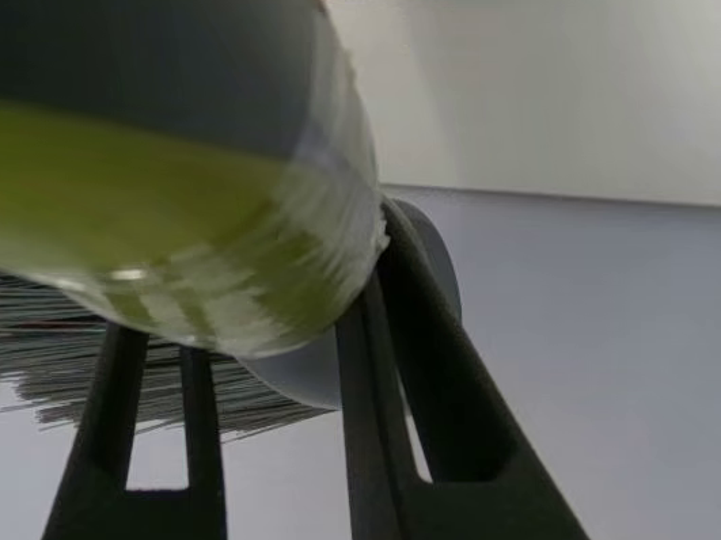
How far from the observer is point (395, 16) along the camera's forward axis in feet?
1.085

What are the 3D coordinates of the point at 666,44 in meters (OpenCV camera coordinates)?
(0.095, -0.072, 0.298)

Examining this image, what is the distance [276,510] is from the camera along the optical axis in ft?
1.028

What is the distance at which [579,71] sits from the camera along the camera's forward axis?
1.049ft

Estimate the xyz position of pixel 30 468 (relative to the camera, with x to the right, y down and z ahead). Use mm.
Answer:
(-136, 82, 345)

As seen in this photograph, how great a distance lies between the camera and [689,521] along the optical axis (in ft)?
0.915

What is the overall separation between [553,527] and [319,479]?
0.802 feet

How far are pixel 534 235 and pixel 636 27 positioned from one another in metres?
0.089

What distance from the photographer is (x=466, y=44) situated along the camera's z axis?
32.9 cm

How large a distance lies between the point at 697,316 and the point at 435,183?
12.4cm

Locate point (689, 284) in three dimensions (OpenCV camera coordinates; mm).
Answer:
(110, 5, 324)

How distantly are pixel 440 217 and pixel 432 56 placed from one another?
0.225 feet

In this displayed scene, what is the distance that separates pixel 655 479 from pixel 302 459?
0.116m

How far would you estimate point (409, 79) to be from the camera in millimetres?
354

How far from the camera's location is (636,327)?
1.050 feet

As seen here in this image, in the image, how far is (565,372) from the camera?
1.036 ft

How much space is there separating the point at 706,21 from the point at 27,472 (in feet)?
0.965

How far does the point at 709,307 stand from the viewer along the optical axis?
317 millimetres
